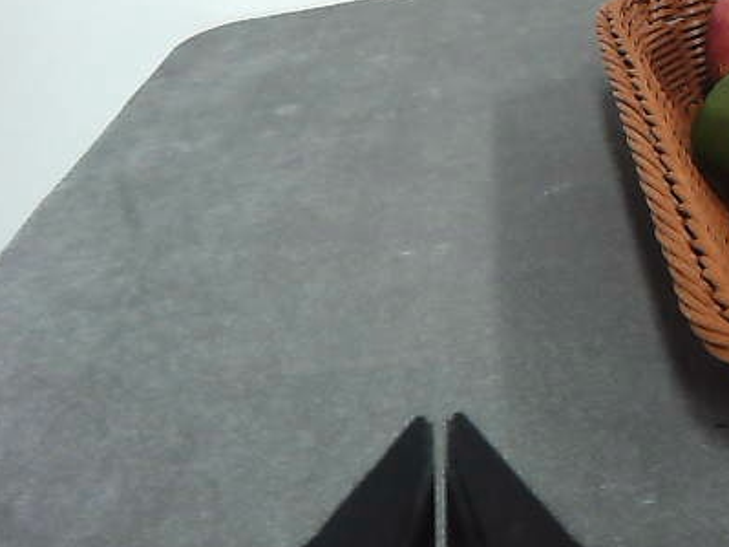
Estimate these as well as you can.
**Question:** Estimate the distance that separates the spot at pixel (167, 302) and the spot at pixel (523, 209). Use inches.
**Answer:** about 6.6 inches

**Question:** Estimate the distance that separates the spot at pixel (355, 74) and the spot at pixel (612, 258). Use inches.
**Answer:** about 11.7 inches

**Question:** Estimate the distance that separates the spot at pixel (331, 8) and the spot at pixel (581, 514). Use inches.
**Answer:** about 22.7 inches

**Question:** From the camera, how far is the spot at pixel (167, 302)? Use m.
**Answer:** about 0.387 meters

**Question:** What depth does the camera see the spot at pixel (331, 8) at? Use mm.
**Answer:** about 724 millimeters

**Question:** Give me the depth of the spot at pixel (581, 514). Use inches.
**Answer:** about 9.6 inches

